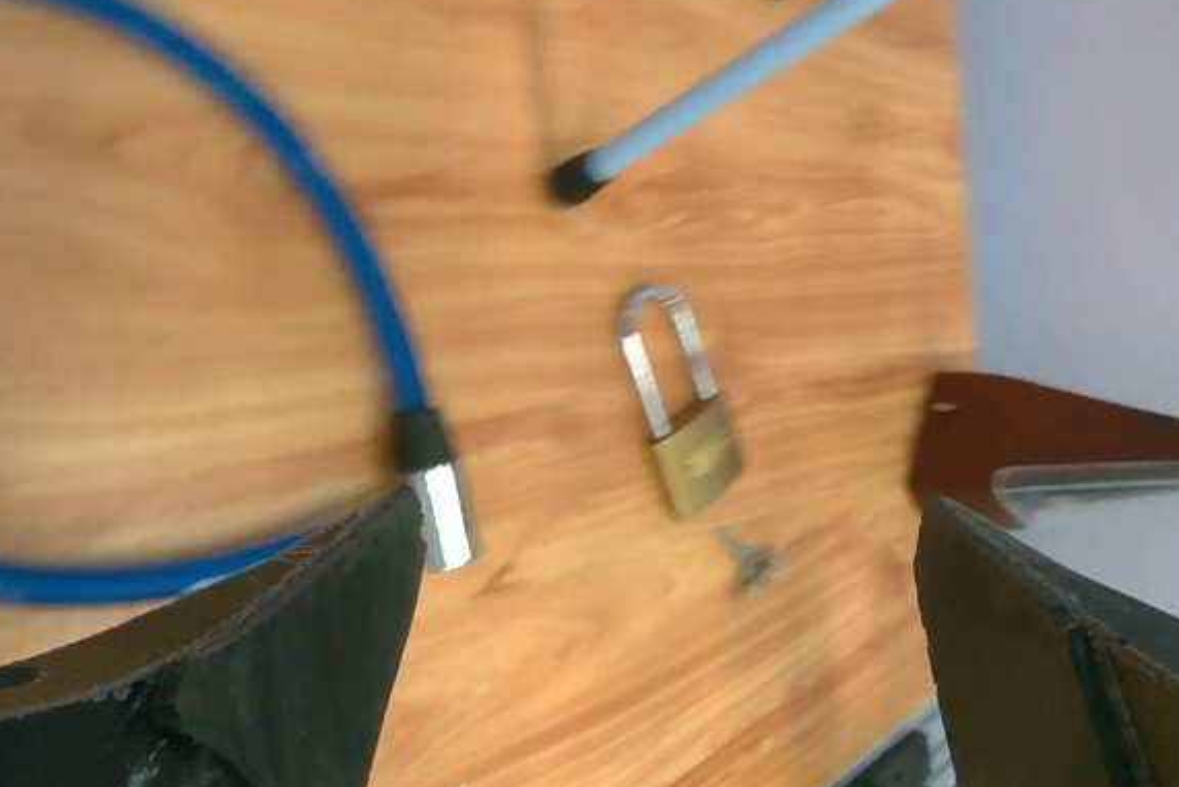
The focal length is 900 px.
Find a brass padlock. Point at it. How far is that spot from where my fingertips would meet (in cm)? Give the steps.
Where the fingertips would meet: pixel (666, 514), depth ≈ 14.9 cm
Brass padlock: pixel (698, 453), depth ≈ 45.3 cm
Ahead = object depth − fingertip depth = 45.3 − 14.9 = 30.4 cm
Right of the fingertips ≈ 1.4 cm
Down from the fingertips ≈ 0.5 cm
Straight-line distance = √(ahead² + right² + down²) = √(30.4² + 1.4² + 0.5²) = 30.4 cm
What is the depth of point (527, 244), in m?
0.39
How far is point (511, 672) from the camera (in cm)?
38.4
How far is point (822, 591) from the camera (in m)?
0.57
